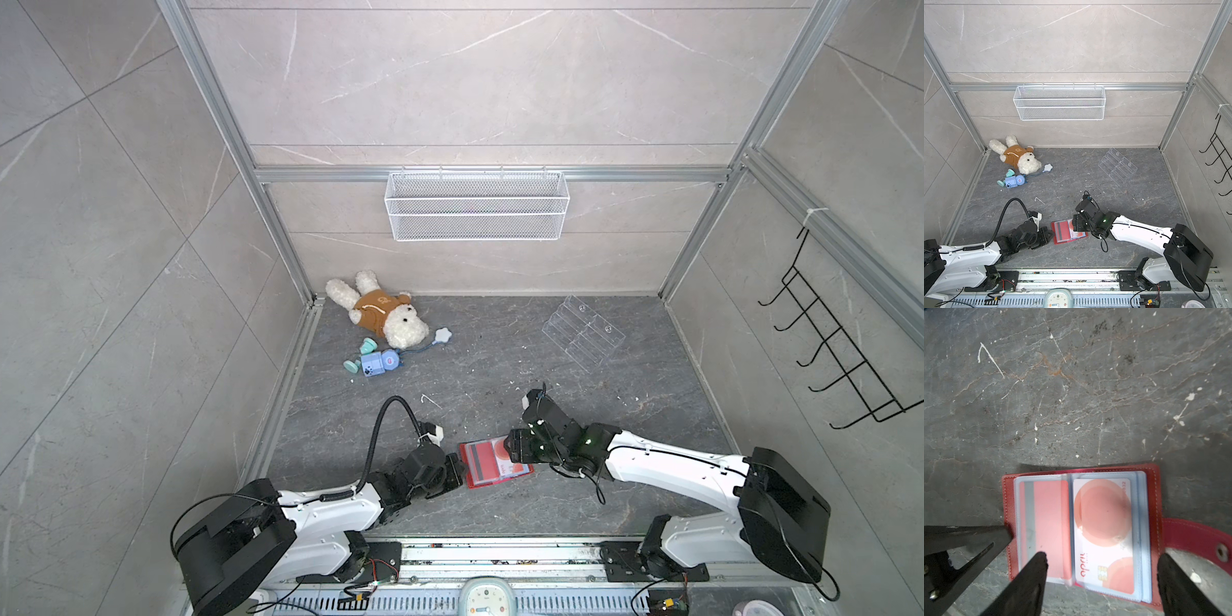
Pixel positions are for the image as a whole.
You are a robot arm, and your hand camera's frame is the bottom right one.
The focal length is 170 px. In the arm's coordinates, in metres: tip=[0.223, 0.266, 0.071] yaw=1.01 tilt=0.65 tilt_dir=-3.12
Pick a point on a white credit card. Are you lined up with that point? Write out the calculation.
White credit card: at (1101, 519)
Where the gripper would land if it went straight down: (1122, 534)
Offset right in the picture ≈ -0.017 m
Offset up in the picture ≈ 0.010 m
Picture right, in the arm's axes = (cos(yaw), sin(yaw)) = (cos(1.01), sin(1.01)) = (0.532, 0.847)
Picture up, in the arm's axes = (-sin(yaw), cos(yaw)) = (-0.847, 0.532)
Move = offset right × picture right + offset up × picture up = -0.017 × (0.532, 0.847) + 0.010 × (-0.847, 0.532) = (-0.018, -0.009) m
Goal = tip + move = (0.223, 0.266) + (-0.018, -0.009) = (0.205, 0.257) m
Distance to move = √((-0.018)² + (-0.009)²) = 0.02012 m
Lined up (within 0.02 m)? 0.02012 ≥ 0.02, so no
